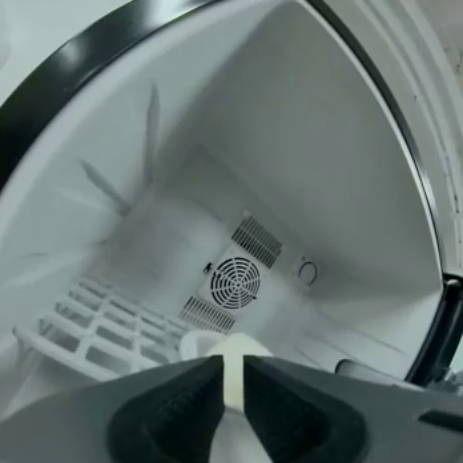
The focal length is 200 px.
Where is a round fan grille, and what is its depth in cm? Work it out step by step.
Position in the image: (236, 278)
Edges: (235, 257), (235, 308)
Apparent size = 308 - 257 = 51 px
True size ~ 7.8 cm
Depth = focal length * true size / apparent size = 200 * 7.8 / 51 = 30.6 cm
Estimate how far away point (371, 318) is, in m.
0.27
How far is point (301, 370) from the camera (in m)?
0.08
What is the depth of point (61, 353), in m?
0.08
